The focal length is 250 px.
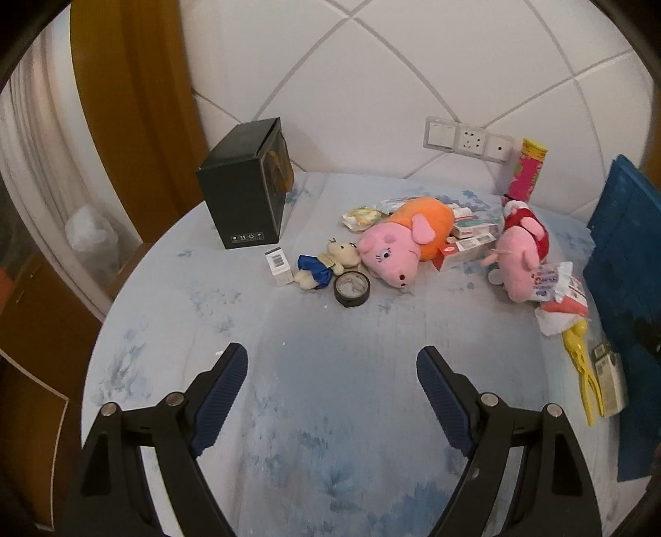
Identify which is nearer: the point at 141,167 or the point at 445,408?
the point at 445,408

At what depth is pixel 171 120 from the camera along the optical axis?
481 millimetres

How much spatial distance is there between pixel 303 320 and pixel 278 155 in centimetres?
34.4

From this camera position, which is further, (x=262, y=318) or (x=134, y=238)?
(x=134, y=238)

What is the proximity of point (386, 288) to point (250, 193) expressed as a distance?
0.895 feet

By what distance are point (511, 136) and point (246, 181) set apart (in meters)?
0.650

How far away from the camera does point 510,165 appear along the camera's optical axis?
0.510m

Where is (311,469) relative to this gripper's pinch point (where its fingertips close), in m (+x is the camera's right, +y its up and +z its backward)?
(-0.020, -0.184, -0.102)

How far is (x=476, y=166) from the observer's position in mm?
555

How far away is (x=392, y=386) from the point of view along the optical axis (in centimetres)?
29.5

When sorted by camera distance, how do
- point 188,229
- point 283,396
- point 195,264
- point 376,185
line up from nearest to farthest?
point 283,396 → point 195,264 → point 188,229 → point 376,185

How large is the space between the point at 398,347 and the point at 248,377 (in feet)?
0.681

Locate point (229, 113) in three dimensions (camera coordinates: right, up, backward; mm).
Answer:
(-281, 472, -569)

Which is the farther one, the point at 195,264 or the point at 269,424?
the point at 195,264

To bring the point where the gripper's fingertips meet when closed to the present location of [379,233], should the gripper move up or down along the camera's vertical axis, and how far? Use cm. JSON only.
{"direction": "up", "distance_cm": 10.6}

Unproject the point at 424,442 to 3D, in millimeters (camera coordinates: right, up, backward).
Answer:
(115, -194, -242)

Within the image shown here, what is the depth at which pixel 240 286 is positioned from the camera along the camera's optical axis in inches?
16.39

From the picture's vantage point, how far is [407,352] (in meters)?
0.323

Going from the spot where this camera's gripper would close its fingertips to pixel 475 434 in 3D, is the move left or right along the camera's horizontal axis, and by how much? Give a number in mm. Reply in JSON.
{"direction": "right", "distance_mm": 45}

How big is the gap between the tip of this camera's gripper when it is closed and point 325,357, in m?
0.209

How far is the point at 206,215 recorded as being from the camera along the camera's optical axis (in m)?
0.572

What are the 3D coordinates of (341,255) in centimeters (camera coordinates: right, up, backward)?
(2.0, 3.7, -39.2)

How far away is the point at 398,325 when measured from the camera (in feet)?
1.151

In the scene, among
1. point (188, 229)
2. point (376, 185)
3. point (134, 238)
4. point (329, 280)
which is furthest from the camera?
point (134, 238)

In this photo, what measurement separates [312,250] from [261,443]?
1.082ft

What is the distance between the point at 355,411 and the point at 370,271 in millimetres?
220

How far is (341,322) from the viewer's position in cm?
36.1
